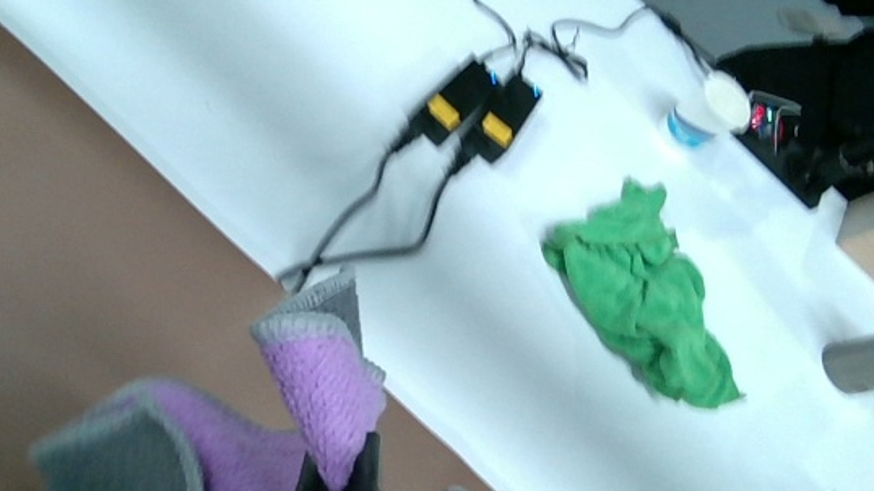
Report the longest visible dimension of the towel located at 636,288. Approx. 0.199 meters
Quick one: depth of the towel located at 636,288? Approx. 0.603 meters
